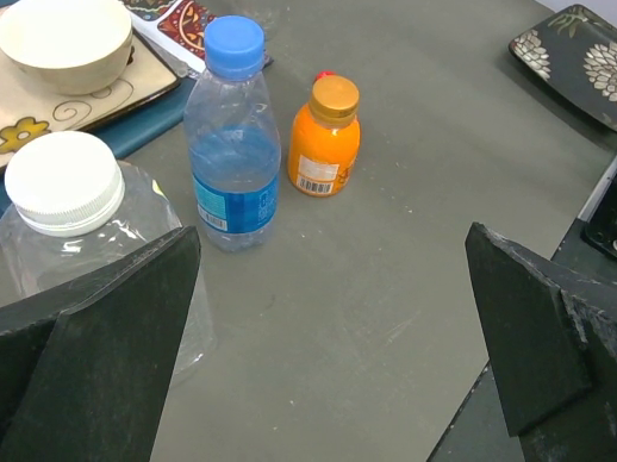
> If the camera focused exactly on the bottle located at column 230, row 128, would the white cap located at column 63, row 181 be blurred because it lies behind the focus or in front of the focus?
in front of the focus
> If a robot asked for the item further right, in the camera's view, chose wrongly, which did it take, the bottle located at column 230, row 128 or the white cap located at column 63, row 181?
the white cap
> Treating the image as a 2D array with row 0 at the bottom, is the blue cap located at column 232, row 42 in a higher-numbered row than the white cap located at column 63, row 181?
yes
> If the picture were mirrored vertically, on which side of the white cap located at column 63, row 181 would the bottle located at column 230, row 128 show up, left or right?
right
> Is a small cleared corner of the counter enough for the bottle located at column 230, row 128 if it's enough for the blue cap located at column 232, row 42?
no
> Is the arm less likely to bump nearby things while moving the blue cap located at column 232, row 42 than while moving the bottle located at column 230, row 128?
yes
